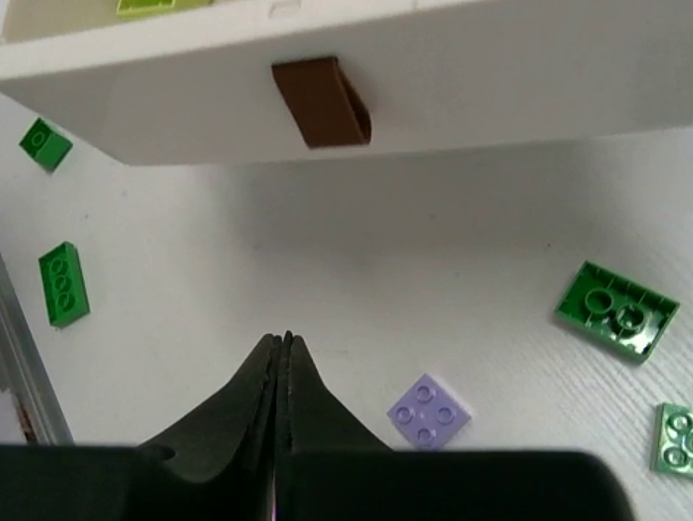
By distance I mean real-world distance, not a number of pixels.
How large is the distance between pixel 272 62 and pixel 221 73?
19mm

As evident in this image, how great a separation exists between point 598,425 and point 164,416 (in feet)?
0.899

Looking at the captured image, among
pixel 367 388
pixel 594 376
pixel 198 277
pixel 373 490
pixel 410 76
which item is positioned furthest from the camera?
pixel 198 277

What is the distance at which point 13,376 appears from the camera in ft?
1.486

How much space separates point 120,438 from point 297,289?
170 millimetres

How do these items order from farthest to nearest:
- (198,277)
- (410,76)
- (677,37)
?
(198,277) > (410,76) > (677,37)

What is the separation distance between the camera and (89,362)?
0.426 metres

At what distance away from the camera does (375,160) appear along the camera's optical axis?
0.391 m

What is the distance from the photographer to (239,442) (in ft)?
0.253

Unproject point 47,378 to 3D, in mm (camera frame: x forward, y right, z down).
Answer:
(439, -240, 94)

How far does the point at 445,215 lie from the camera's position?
1.189 ft

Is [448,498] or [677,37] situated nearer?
[448,498]

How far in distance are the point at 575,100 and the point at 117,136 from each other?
0.546 ft

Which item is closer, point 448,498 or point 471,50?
point 448,498

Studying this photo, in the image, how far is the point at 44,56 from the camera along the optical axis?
184 millimetres

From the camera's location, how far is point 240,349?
0.384m

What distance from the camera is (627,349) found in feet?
0.945

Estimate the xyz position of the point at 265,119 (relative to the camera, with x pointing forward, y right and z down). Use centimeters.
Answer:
(19.8, -2.8, -4.8)

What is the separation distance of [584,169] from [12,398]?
0.451 metres

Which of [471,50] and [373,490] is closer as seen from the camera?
[373,490]

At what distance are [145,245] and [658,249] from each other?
34.7 cm

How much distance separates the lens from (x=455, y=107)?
0.591ft

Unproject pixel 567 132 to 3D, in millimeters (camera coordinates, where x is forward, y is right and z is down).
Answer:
(191, 71, -41)
